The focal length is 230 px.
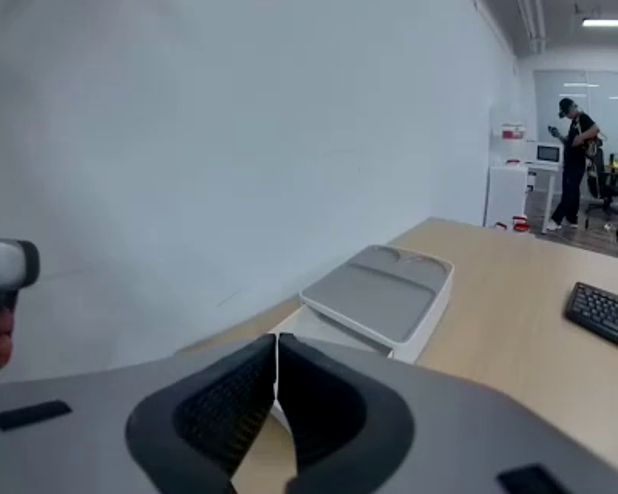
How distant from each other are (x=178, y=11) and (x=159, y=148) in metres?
0.239

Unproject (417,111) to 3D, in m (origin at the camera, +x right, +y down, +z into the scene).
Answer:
(0.390, -0.456, 0.699)

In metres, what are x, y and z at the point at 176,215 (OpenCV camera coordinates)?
(-0.214, -0.048, 0.338)

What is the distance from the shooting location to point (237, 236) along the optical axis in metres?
0.418

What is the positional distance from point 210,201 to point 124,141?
0.553 feet

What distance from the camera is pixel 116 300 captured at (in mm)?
308

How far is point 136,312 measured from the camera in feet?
1.100

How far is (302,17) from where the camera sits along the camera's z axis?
0.356m

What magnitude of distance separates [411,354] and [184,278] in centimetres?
38.3

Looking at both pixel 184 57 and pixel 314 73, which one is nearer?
pixel 184 57

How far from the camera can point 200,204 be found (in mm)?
357

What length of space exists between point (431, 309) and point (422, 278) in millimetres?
79

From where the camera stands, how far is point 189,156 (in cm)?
32.3

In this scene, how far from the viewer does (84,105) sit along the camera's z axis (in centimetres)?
20.1

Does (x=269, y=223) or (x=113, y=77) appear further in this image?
(x=269, y=223)

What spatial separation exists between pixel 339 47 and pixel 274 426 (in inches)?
28.82

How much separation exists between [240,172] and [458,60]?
128.7cm

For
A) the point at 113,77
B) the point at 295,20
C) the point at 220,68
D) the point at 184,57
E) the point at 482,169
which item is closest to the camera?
the point at 113,77

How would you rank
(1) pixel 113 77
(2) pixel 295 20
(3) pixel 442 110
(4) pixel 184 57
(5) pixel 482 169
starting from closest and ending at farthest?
(1) pixel 113 77
(4) pixel 184 57
(2) pixel 295 20
(3) pixel 442 110
(5) pixel 482 169

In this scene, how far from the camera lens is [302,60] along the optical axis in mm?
390

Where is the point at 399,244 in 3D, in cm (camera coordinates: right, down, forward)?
(29.0, -0.4, 73.3)

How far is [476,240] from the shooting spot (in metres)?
0.684

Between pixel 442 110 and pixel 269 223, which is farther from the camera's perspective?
pixel 442 110
